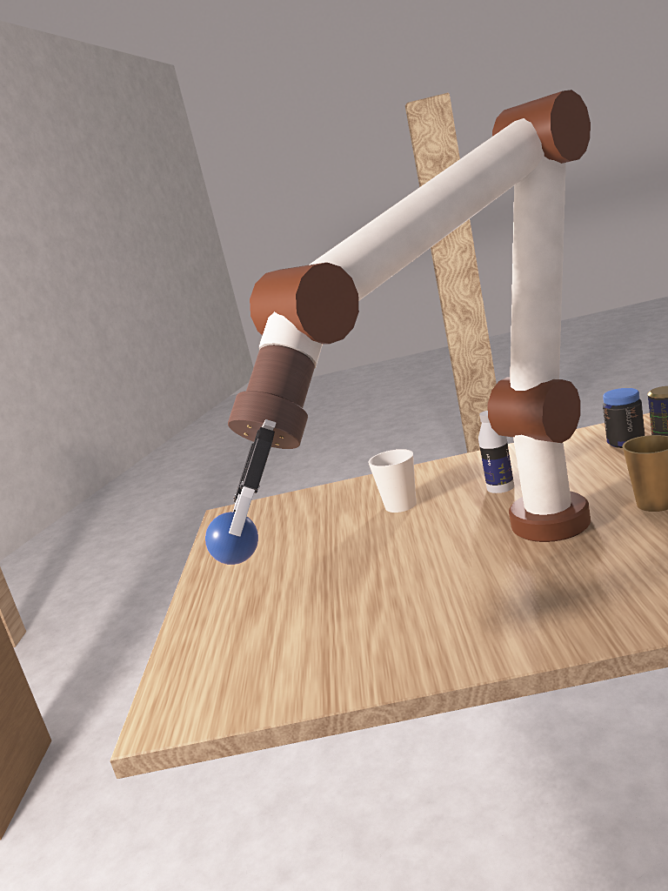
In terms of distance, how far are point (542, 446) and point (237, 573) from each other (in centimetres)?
53.5

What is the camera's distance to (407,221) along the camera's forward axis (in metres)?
0.89

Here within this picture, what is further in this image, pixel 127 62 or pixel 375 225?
pixel 127 62

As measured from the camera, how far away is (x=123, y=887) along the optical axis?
145.5 centimetres

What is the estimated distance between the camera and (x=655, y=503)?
1.09 meters

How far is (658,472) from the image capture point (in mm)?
1068

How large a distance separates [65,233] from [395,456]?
3454 millimetres

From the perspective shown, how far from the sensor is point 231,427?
82.4 cm

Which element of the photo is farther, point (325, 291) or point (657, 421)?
point (657, 421)

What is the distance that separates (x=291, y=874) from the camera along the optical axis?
1395 mm

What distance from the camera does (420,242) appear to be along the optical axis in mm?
902

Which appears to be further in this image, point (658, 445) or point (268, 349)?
point (658, 445)

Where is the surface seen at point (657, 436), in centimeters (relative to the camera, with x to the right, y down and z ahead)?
(49.6, -1.4, 111.5)

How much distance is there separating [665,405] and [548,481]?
0.28 meters

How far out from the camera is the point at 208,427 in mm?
4960

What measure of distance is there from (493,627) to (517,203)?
0.58 metres

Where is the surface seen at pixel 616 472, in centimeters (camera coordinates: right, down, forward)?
(49.1, 4.6, 126.3)
